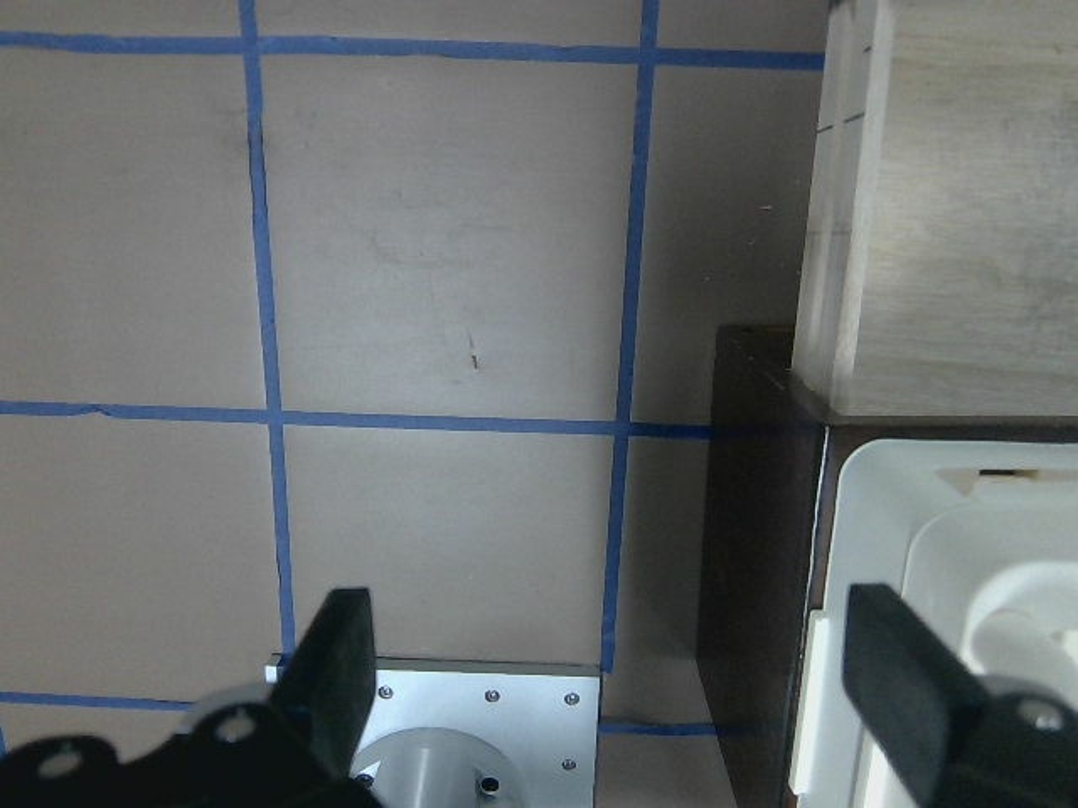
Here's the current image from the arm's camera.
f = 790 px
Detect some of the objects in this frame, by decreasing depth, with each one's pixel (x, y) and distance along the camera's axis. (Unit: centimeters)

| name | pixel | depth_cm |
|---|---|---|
| silver metal plate | [541, 717] | 58.9 |
| light wooden box | [940, 271] | 38.4 |
| dark brown wooden box | [777, 457] | 37.7 |
| white plastic container | [979, 539] | 23.7 |

